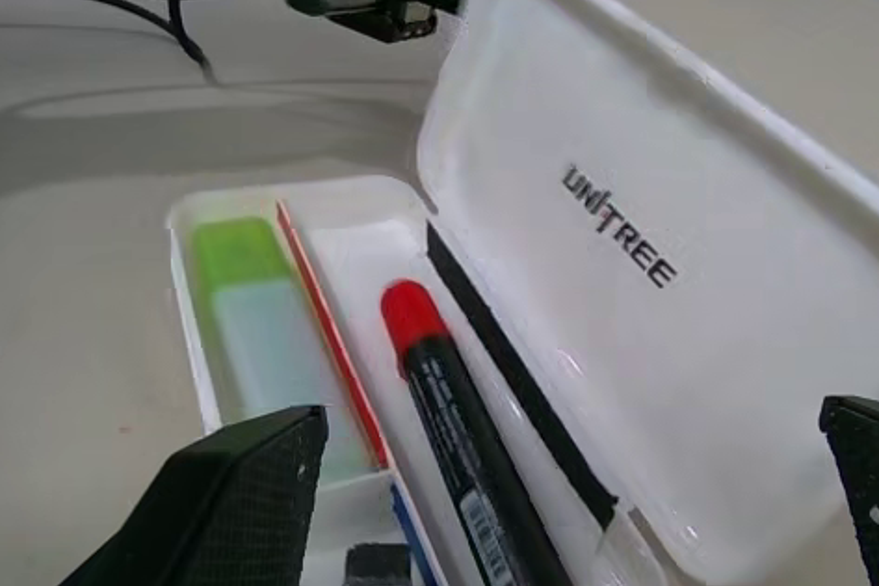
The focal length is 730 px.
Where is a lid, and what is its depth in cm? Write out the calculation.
Pixel: (690, 274)
Endpoints: (531, 369), (770, 114)
Size in the image = sqrt((770 - 531)^2 + (369 - 114)^2) = 349 px
Physical size ≈ 9.2 cm
Depth = focal length * physical size / size in the image = 730 * 9.2 / 349 = 19.2 cm
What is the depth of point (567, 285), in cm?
21.9
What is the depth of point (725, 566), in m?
0.17
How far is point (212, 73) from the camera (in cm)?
35.7
